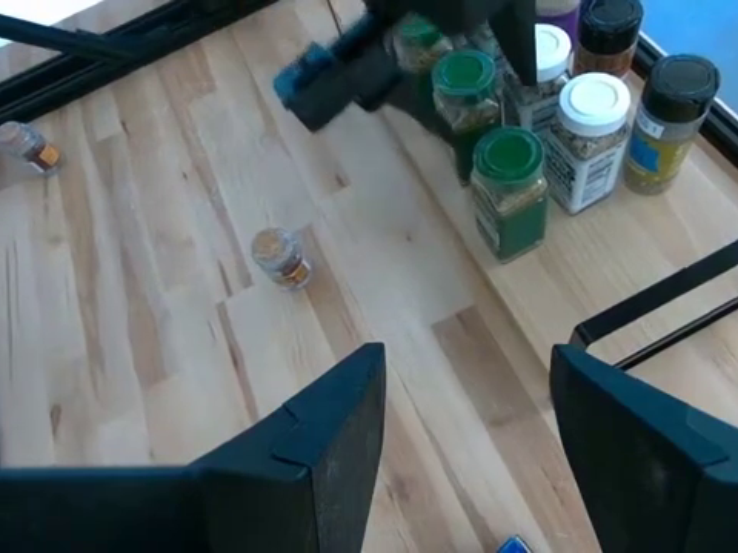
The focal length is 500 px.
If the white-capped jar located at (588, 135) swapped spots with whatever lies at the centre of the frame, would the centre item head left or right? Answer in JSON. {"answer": "right"}
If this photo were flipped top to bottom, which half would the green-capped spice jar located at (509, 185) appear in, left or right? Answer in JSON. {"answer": "right"}
